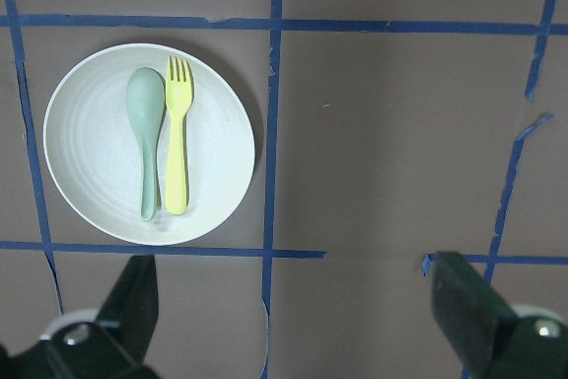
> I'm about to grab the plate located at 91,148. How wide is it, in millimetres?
194 mm
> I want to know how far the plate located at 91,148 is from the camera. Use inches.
17.7 in
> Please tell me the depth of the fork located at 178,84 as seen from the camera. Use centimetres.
41.8 cm
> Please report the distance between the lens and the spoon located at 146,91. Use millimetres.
417 mm
